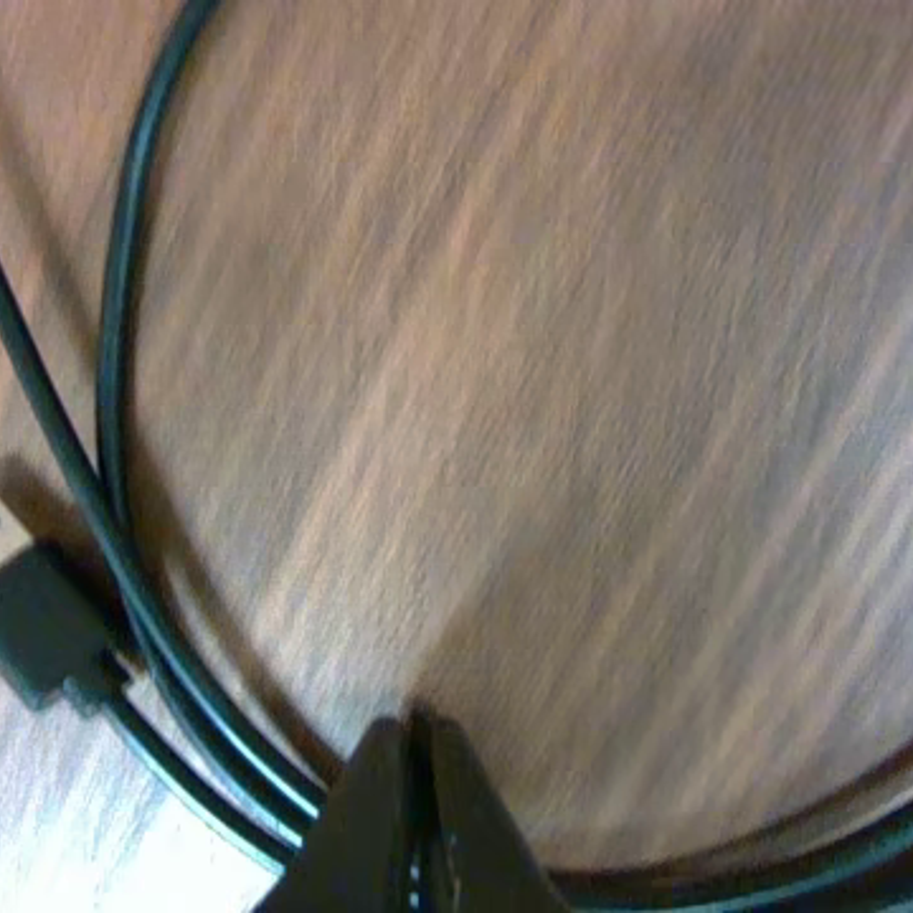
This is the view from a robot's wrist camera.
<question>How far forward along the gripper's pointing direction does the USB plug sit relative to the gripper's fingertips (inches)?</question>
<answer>0.5 in</answer>
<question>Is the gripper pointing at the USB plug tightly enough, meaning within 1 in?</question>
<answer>no</answer>
